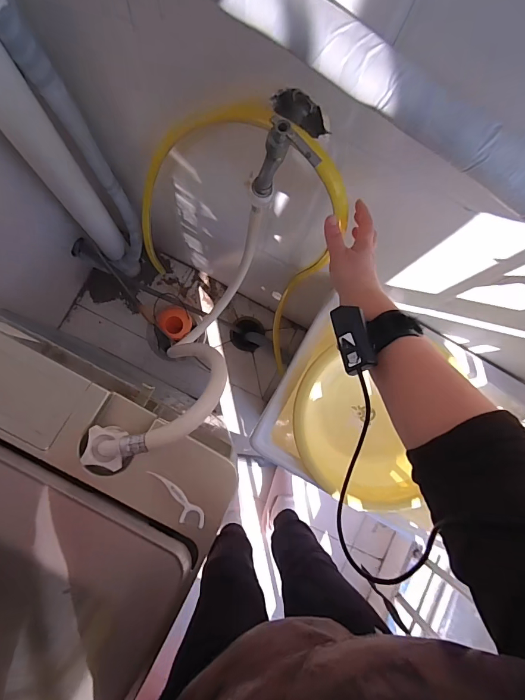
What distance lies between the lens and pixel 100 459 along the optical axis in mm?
362

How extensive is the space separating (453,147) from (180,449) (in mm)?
366

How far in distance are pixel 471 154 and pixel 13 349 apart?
0.45 m

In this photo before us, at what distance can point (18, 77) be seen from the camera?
55.0 centimetres

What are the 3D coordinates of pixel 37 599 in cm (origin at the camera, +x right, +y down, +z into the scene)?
(-19.4, 21.6, 33.6)

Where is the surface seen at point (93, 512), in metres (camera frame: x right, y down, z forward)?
(-0.155, 0.149, 0.357)

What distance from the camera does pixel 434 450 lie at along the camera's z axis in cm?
34.2

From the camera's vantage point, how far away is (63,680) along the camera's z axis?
13.07 inches

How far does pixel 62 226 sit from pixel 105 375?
0.75m

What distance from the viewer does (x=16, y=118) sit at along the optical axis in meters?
0.59

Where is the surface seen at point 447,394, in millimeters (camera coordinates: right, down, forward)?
(172, 42, 363)

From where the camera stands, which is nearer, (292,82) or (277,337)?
(292,82)

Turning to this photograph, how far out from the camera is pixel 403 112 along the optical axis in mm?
314

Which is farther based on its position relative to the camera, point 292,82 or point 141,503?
point 292,82

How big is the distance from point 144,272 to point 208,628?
1.02m

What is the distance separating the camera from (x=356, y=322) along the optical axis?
0.41 m

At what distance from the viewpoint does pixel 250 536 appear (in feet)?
4.08

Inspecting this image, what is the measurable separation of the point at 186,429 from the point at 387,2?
398mm

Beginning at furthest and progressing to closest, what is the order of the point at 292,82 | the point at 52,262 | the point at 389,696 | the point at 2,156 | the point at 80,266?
1. the point at 80,266
2. the point at 52,262
3. the point at 2,156
4. the point at 292,82
5. the point at 389,696

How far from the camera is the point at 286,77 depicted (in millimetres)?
452

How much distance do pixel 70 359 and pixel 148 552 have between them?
24.6 cm

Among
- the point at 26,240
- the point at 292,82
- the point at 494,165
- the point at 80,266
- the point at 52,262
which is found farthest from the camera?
the point at 80,266

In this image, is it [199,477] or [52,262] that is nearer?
[199,477]
